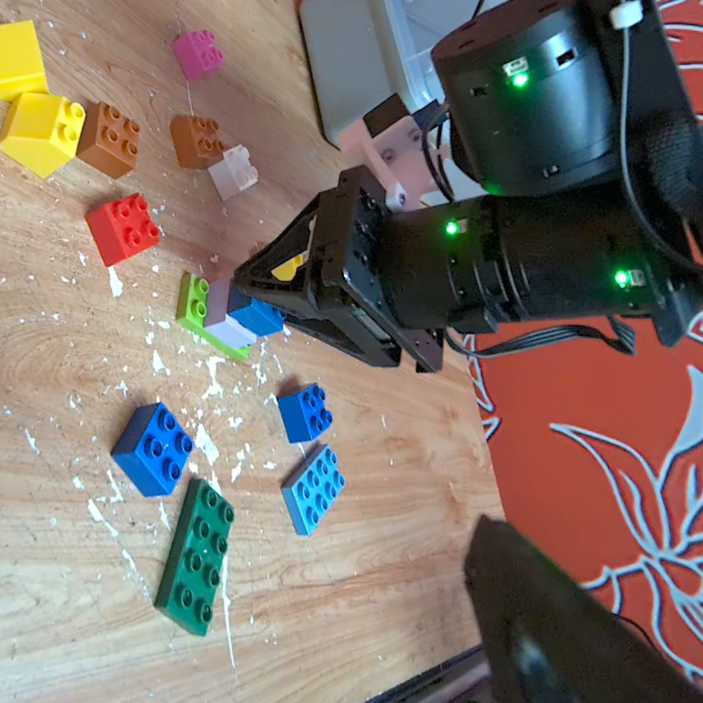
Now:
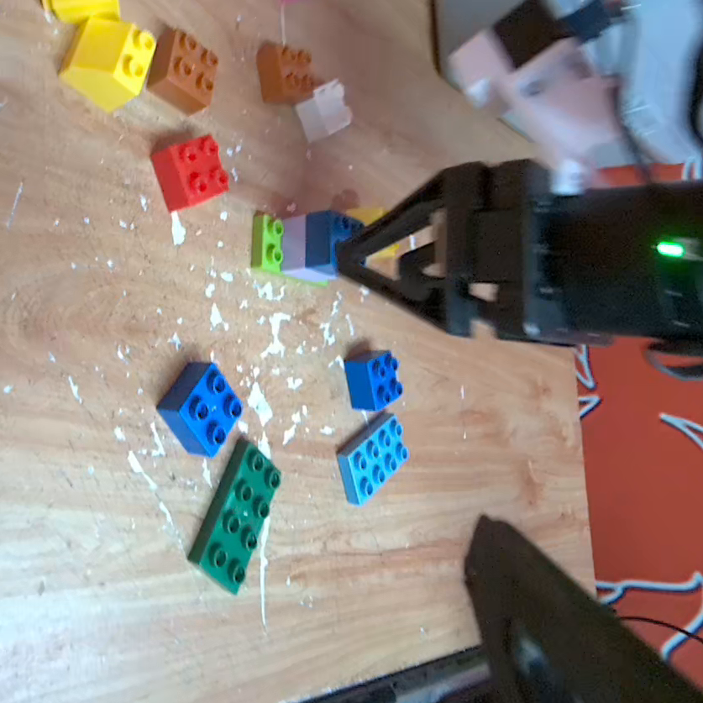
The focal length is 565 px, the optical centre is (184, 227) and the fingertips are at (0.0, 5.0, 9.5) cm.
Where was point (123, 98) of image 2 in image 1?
[58, 163]
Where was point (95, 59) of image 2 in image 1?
[31, 128]
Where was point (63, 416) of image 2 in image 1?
[22, 468]
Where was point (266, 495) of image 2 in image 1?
[222, 530]
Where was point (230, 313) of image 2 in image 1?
[170, 359]
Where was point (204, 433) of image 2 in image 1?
[160, 471]
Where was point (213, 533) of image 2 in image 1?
[177, 574]
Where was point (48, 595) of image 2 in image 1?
[20, 657]
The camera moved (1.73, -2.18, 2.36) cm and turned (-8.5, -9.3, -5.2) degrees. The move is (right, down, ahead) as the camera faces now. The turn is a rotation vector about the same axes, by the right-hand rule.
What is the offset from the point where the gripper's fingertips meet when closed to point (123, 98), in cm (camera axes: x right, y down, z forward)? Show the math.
Same point in image 1: (58, 163)
Lens distortion: small
With the camera's turn undone = (58, 163) rotated by (8.5, 9.3, 5.2) degrees = (160, 71)
Parallax in x = 160 - 123 = 37 px
Pixels from centre = 160 - 184 = -24 px
Depth = (focal length × move right - pixels from centre × move ahead) / parallax = (565 × 1.73 - (-24) × 2.36) / 37 = (977.45 - (-56.64)) / 37 = 1034.09 / 37 = 27.9 cm
Right of the camera ≈ -3.0 cm
Down from the camera ≈ -5.9 cm
Offset = (right, down, depth) - fingertips = (-3.0, -5.9, 27.9) - (0.0, 5.0, 9.5) = (-3.0, -10.9, 18.4) cm
Between the fingers? no
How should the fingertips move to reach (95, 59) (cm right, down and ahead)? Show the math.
Same point in image 1: (31, 128)
Lens distortion: small
With the camera's turn undone = (31, 128) rotated by (8.5, 9.3, 5.2) degrees = (136, 33)
Parallax in x = 136 - 95 = 41 px
Pixels from centre = 136 - 184 = -48 px
Depth = (focal length × move right - pixels from centre × move ahead) / parallax = (565 × 1.73 - (-48) × 2.36) / 41 = (977.45 - (-113.28)) / 41 = 1090.73 / 41 = 26.6 cm
Right of the camera ≈ -4.2 cm
Down from the camera ≈ -7.4 cm
Offset = (right, down, depth) - fingertips = (-4.2, -7.4, 26.6) - (0.0, 5.0, 9.5) = (-4.2, -12.4, 17.1) cm
Between the fingers? no
